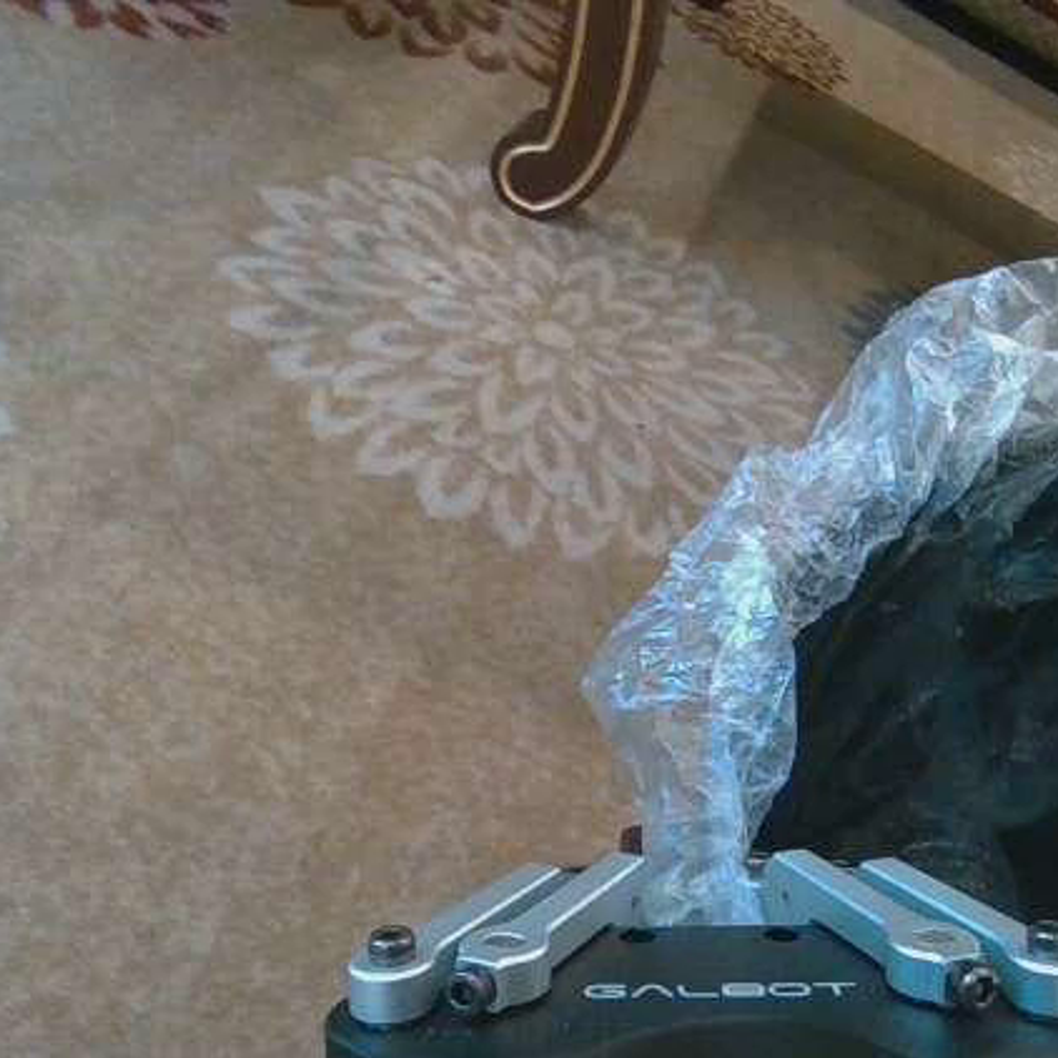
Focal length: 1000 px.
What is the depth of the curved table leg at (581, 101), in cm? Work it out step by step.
True size ≈ 6.8 cm
Edges: (553, 87), (631, 126)
Size in the image = √((631 − 553)² + (126 − 87)²) = 87 px
Distance from the camera = focal length × true size ÷ size in the image = 1000 × 6.8 ÷ 87 = 78.2 cm
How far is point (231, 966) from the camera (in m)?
0.407
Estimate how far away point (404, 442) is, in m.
0.625
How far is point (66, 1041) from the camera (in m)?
0.370
